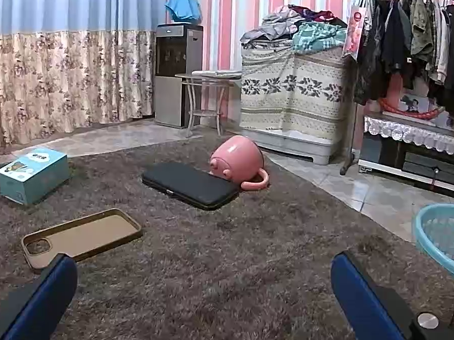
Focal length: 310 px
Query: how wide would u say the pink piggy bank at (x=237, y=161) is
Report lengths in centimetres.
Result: 9.6 centimetres
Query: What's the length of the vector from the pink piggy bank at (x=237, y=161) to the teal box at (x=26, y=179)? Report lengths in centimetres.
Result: 32.7 centimetres
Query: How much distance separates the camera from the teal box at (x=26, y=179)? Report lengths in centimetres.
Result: 41.1 centimetres
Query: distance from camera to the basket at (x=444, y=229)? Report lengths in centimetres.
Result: 45.0 centimetres
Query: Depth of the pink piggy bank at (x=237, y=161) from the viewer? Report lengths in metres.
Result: 0.495 metres
